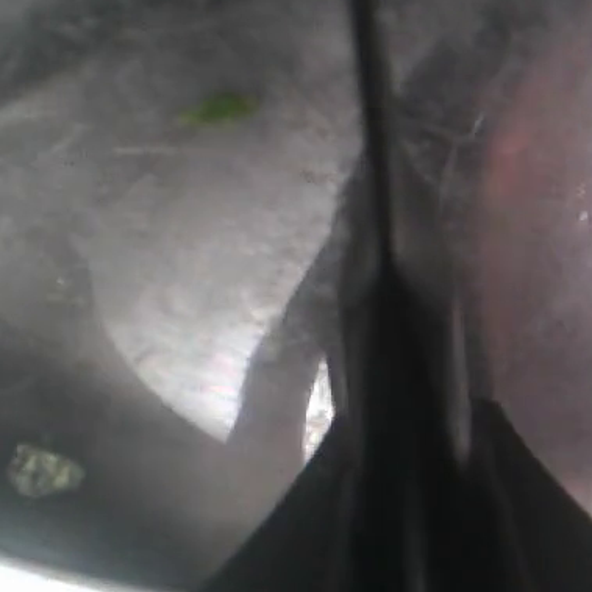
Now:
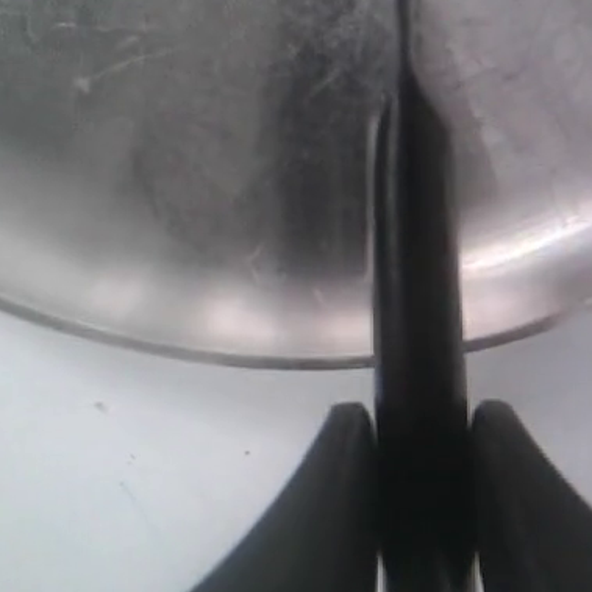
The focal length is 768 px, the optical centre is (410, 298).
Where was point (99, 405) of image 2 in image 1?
out of view
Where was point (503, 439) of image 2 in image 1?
on the gripper
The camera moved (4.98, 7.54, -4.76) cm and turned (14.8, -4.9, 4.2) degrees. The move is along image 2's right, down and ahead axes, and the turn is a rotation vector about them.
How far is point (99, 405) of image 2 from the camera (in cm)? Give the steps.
In image 1: out of view, so can't triangulate
Depth ~ 17.4 cm
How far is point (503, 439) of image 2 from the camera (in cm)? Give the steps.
In image 1: it moves with the camera, so can't triangulate
Depth ~ 10.5 cm
